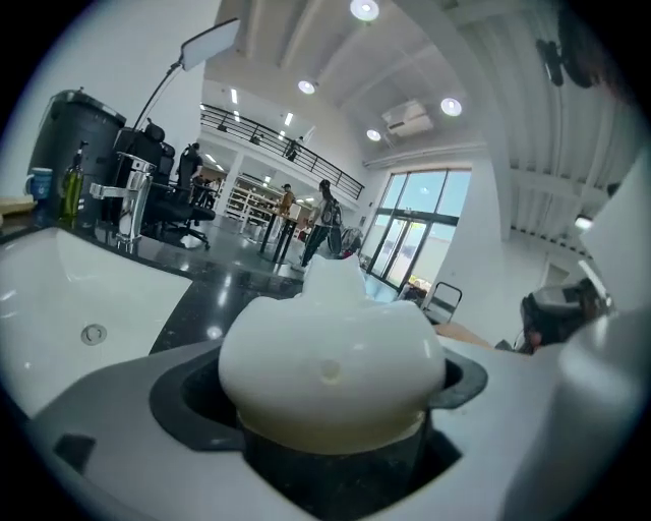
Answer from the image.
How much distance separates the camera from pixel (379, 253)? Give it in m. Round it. It's about 5.8 meters away.
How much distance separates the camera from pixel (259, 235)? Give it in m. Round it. It's about 3.8 meters away.
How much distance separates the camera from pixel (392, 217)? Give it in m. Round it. It's about 5.4 meters away.
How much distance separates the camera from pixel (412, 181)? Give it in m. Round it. It's about 4.8 meters away.
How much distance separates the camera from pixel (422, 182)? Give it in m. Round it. It's about 4.5 meters away.
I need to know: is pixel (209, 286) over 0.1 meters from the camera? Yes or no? yes
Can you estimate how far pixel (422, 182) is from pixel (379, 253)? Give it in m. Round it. 3.1 meters
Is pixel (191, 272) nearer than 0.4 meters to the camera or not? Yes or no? yes
